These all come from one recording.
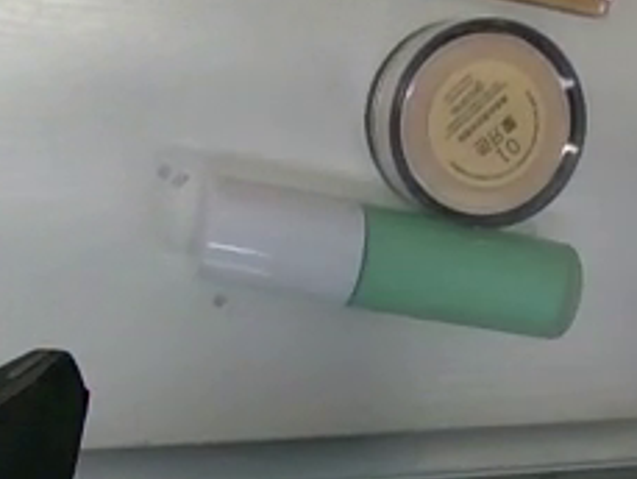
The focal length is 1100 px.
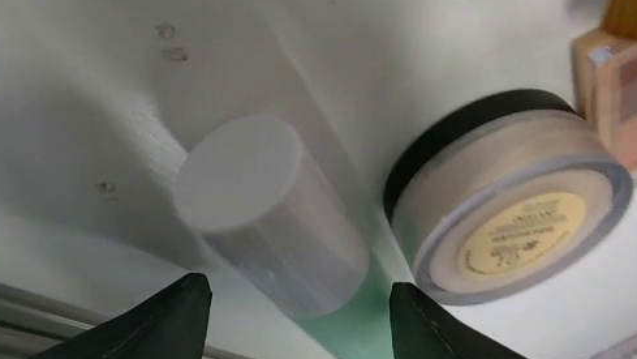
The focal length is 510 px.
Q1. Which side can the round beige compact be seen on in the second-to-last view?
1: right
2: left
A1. 1

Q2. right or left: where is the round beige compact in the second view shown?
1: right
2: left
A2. 1

